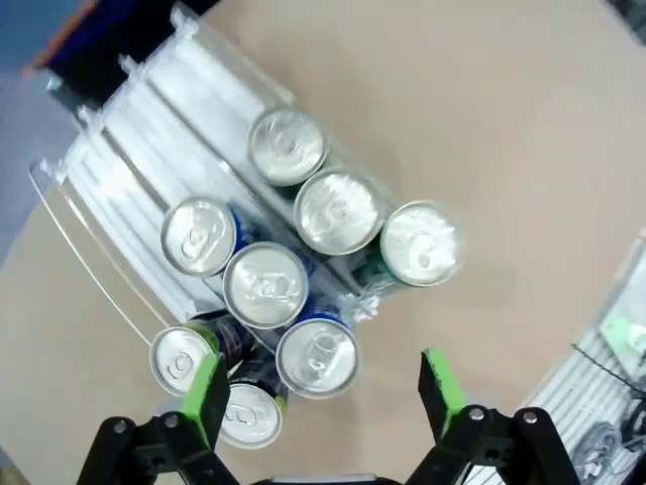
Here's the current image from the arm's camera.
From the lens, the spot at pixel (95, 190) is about 35.5cm away.
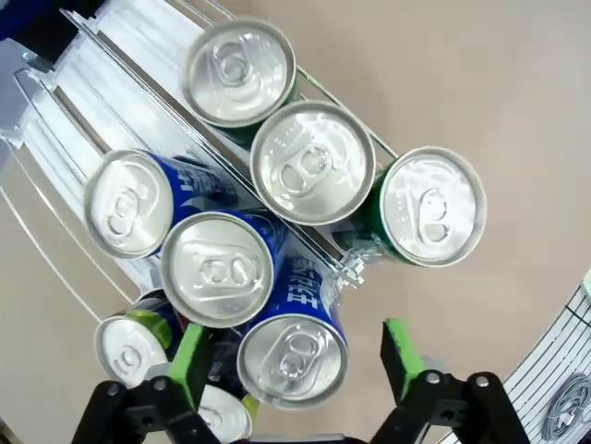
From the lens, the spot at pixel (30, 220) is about 29.0cm away.
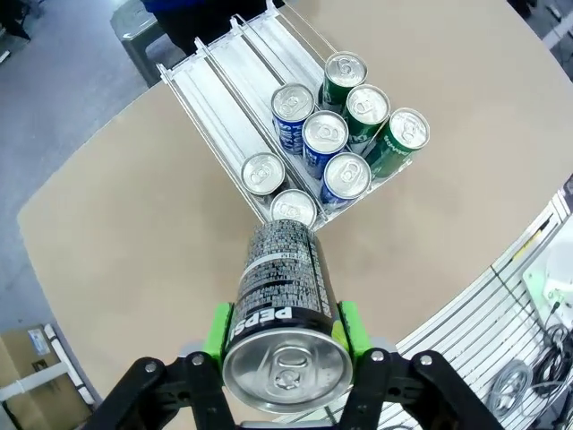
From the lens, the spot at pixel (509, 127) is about 47.9cm away.
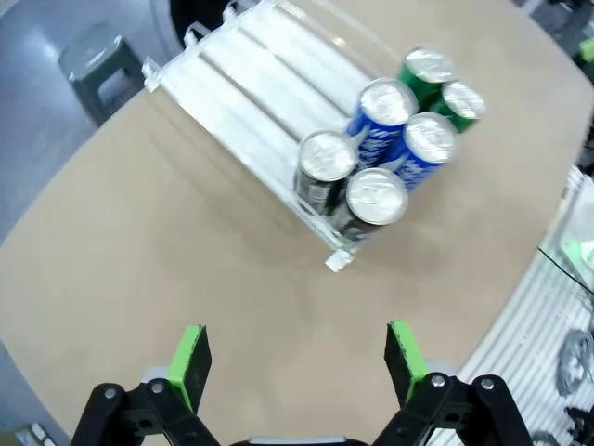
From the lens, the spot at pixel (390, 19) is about 48.2cm away.
